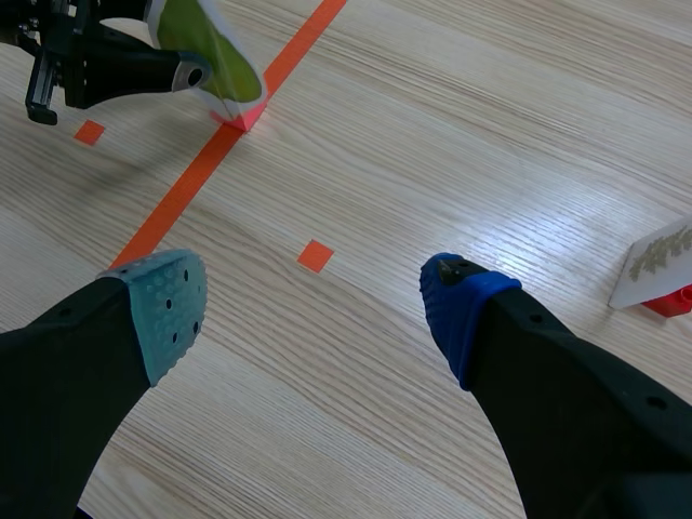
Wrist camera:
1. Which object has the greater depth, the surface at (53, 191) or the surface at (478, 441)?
the surface at (53, 191)
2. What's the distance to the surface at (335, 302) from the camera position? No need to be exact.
about 30 centimeters
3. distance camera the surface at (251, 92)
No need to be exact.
about 32 centimeters
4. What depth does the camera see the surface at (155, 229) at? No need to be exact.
about 32 centimeters
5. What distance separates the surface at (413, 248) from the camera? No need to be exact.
about 31 centimeters
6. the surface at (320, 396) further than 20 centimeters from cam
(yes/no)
yes
